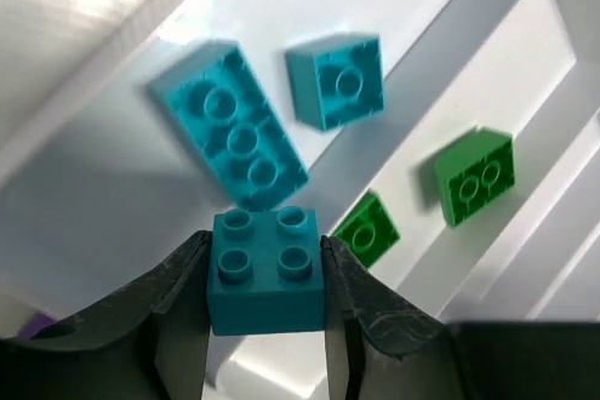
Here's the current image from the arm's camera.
Seen from the wrist camera, is moving the green brick at (474, 169) toward the cyan lego at (213, 93) a move to the right or to the left?
A. right B. left
=> B
With the cyan lego at (213, 93) as the fixed target, is the green brick at (474, 169) moved down or up in the image?
A. up B. down
=> A
The cyan lego at (213, 93) doesn't move, so does the green brick at (474, 169) have to travel farther from the camera or closer to the camera to get to it?
A. closer B. farther
=> A
